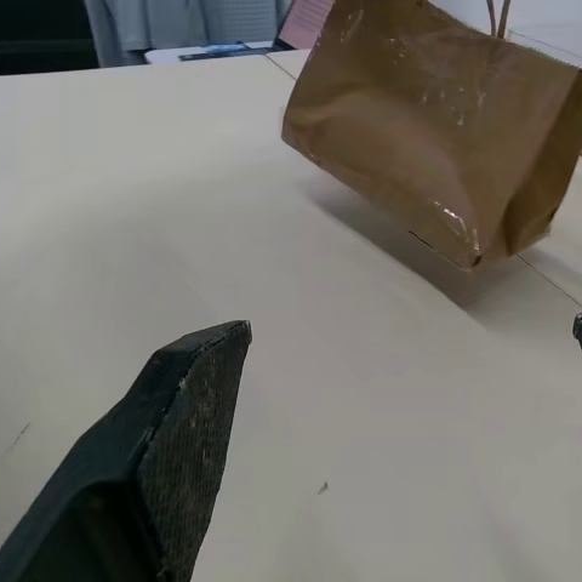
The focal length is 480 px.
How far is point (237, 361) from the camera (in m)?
0.096
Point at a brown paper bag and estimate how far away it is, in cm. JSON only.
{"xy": [451, 124], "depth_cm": 28.8}
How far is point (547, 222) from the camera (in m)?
0.300
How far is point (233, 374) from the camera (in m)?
0.093
